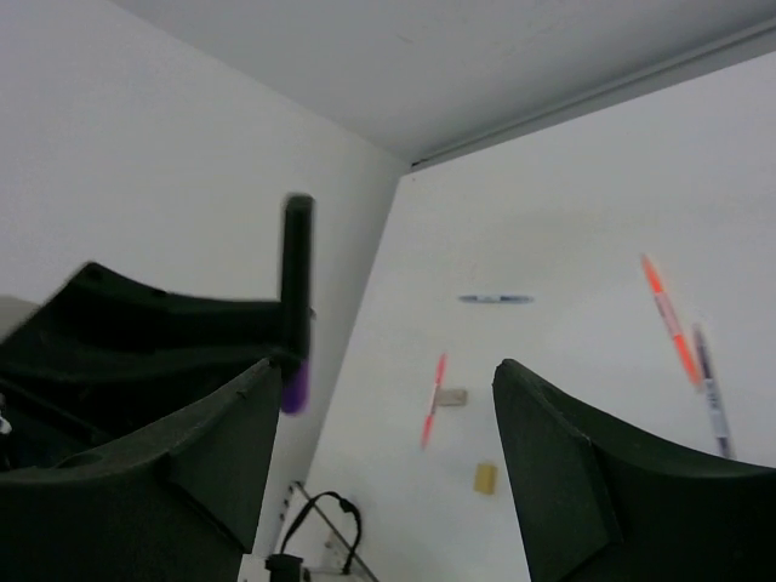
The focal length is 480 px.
| distance camera to the orange pen located at column 661, row 297 (metres) | 0.46 |
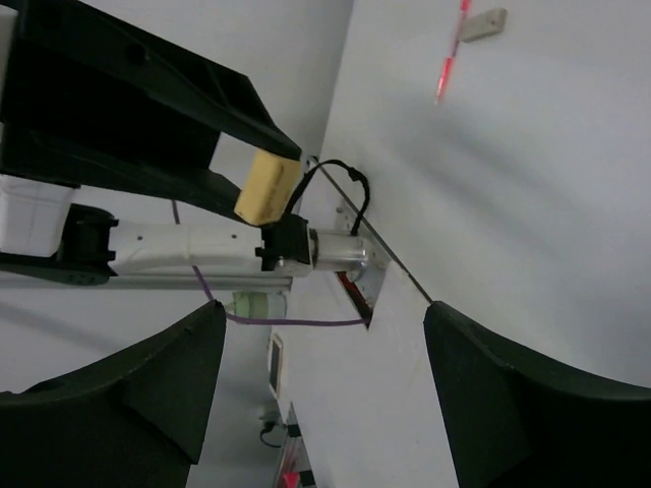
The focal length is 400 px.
| distance camera to the small yellow block located at column 275, row 175 (metres) | 0.17 |
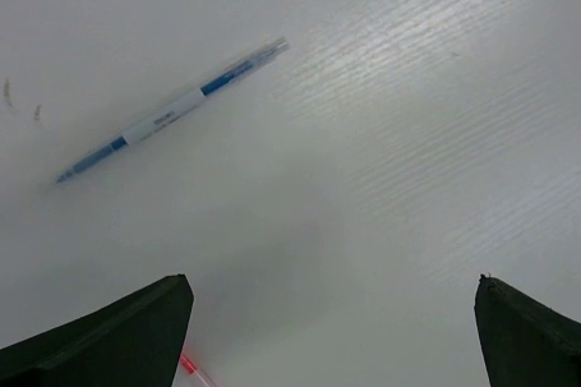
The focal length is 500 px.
| distance camera to the blue pen located at column 194, row 97 (metres) | 0.27 |
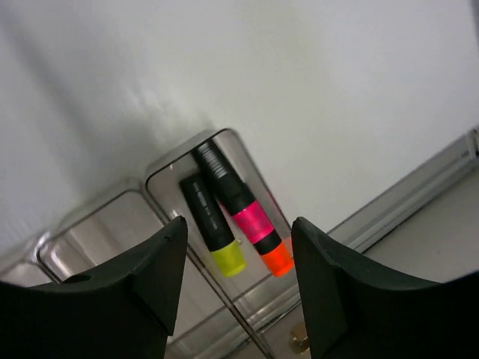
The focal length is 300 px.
| distance camera to the cap located at column 278, row 261 (metres) | 0.30 |
